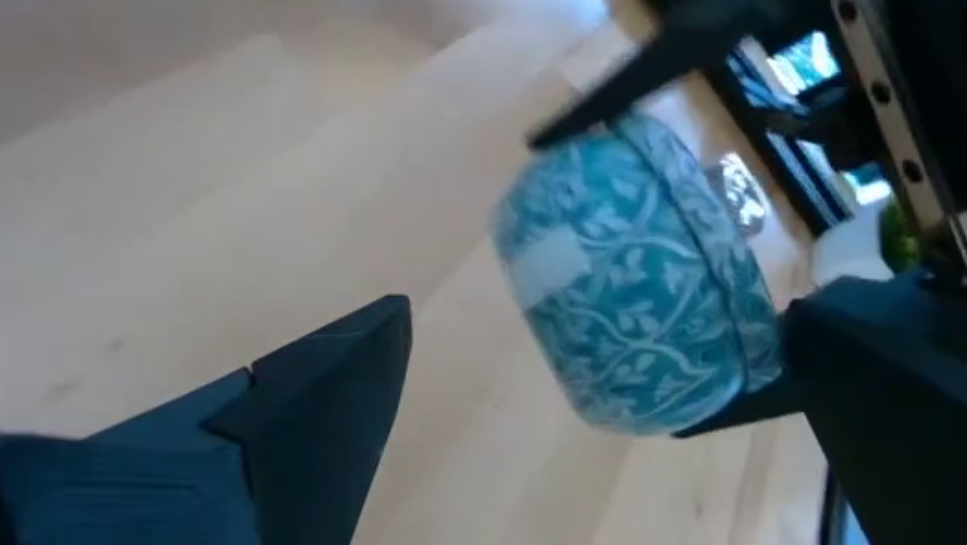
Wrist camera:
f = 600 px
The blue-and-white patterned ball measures four centimetres across.
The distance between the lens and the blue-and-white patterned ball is ten centimetres.
